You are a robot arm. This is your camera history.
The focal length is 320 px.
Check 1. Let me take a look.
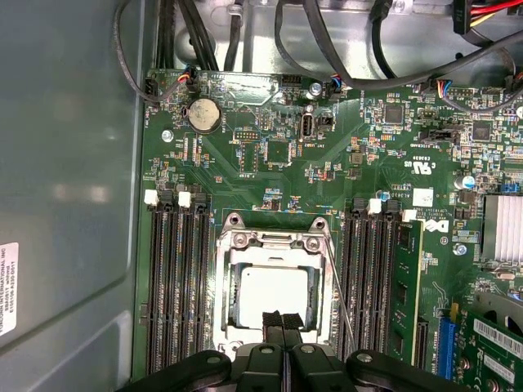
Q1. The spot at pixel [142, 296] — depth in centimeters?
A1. 21.1 cm

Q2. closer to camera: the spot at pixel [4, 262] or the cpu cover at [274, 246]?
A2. the spot at pixel [4, 262]

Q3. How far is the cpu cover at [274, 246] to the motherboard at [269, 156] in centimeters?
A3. 5.8 cm

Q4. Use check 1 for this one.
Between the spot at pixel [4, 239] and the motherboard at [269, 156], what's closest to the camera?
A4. the spot at pixel [4, 239]

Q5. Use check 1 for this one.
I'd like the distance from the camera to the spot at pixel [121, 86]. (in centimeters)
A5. 18.3 cm

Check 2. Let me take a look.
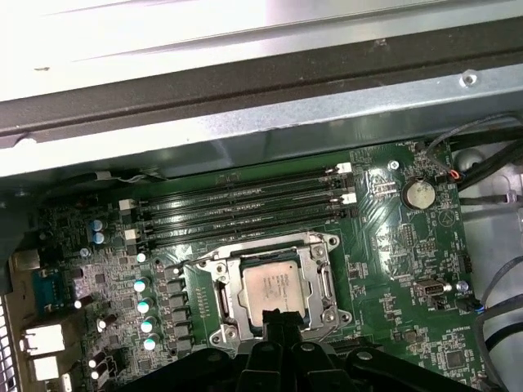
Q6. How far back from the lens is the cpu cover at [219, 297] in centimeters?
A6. 22.5 cm

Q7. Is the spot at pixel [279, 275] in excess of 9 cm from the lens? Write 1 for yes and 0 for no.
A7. 1

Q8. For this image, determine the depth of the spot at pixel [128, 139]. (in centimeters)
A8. 8.2 cm

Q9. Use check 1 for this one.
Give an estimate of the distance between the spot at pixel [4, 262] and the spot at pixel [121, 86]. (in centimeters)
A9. 11.6 cm

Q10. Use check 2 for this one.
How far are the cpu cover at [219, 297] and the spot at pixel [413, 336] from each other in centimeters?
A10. 14.2 cm

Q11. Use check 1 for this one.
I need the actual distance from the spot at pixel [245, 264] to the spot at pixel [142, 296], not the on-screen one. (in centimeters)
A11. 7.2 cm

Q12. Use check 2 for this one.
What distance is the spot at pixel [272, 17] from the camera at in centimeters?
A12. 25.2 cm

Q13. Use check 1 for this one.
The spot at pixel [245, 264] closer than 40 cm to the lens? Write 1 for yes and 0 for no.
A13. 1

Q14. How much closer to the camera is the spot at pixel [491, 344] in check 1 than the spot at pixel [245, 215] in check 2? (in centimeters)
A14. 6.1 cm

